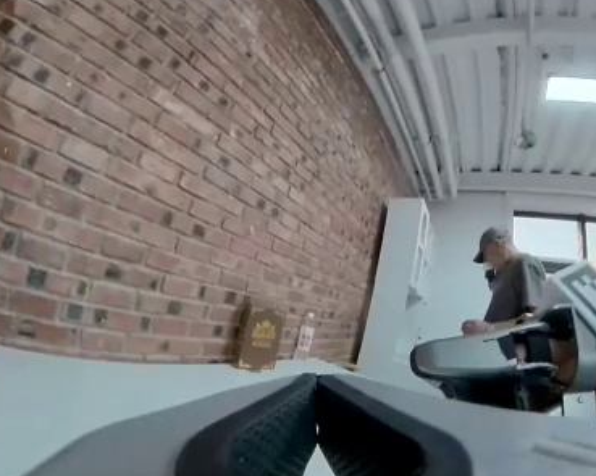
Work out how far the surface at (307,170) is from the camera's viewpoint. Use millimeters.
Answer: The surface at (307,170) sits about 1089 millimeters away.
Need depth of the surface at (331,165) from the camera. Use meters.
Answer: I'd say 1.240 meters.
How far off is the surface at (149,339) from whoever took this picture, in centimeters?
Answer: It's roughly 58.3 centimeters from the lens.
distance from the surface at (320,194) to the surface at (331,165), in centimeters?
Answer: It's about 19.1 centimeters.
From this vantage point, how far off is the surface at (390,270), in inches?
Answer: Somewhere near 63.4 inches.
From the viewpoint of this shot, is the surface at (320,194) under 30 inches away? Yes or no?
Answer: no
